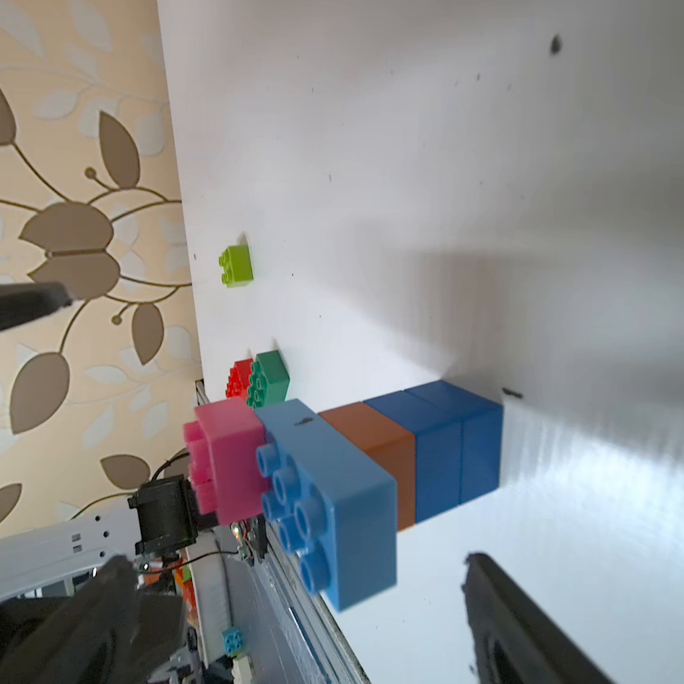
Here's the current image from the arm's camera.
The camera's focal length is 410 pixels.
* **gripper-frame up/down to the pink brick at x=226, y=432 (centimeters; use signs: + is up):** 0.8
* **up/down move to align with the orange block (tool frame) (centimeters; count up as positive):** 1.3
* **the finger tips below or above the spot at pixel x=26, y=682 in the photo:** above
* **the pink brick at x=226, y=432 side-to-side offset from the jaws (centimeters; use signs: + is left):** 2.1
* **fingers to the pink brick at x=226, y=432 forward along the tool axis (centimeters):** 4.3
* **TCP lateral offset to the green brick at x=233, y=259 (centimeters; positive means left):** 5.1
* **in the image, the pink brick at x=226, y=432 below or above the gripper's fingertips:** above
